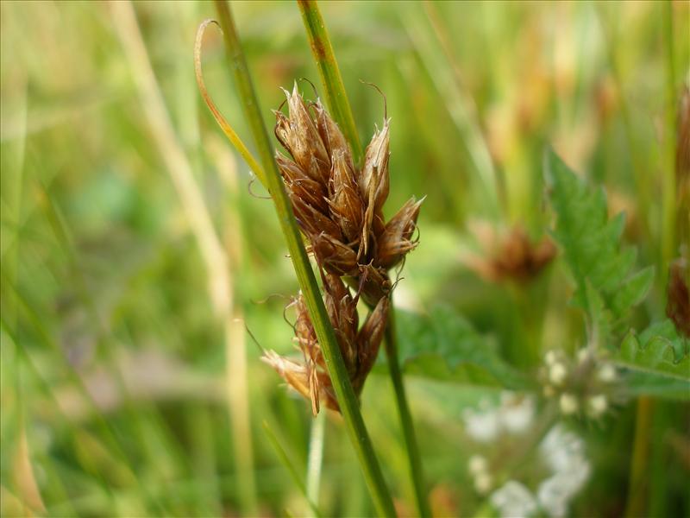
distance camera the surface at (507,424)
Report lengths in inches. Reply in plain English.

The distance between the lens and the surface at (507,424) is 3.7 in.

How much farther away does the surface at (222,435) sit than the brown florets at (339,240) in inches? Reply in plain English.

The distance from the camera to the surface at (222,435) minus the distance to the brown florets at (339,240) comes out to 2.8 in.

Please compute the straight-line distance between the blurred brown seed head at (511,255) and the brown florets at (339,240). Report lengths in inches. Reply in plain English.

The 3D distance between the blurred brown seed head at (511,255) and the brown florets at (339,240) comes to 1.7 in.

